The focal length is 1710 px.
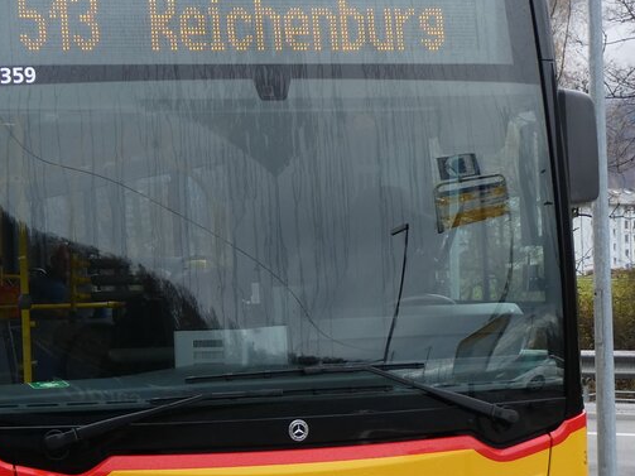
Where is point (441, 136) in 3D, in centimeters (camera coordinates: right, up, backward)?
(47, 39, -662)

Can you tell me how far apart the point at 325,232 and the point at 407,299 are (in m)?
0.39

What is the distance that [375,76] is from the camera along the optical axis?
21.7 ft

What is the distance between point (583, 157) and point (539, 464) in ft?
4.18

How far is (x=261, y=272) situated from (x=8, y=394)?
1.02 meters

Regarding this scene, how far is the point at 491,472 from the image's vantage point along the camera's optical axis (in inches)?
253

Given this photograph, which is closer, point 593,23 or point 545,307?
point 545,307

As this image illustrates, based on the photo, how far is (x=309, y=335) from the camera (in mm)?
6252

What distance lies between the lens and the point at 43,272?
6091 mm

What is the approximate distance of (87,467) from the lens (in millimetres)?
5966

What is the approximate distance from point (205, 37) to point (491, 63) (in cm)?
116

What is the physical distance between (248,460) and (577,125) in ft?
6.55

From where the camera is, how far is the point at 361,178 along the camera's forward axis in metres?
6.45

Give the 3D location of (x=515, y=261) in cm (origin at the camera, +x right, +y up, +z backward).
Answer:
(76, -9, -661)

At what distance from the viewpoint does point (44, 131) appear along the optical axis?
6199mm

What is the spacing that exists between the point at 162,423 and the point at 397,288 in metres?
1.02

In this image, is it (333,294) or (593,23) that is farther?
(593,23)

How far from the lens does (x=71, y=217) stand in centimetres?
614

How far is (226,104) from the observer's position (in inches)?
252

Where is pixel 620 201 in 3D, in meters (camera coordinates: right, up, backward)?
(6.59, 0.80, -37.82)

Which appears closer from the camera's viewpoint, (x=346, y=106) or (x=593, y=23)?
(x=346, y=106)
